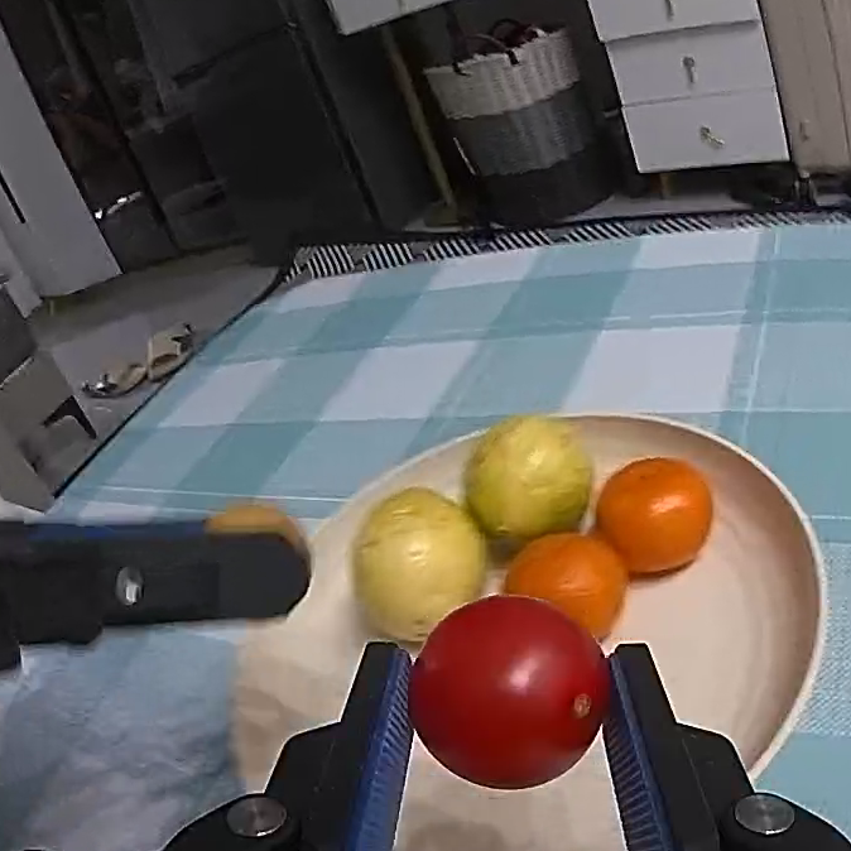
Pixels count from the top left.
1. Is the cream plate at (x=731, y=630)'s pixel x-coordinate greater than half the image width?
Yes.
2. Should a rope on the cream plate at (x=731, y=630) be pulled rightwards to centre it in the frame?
No.
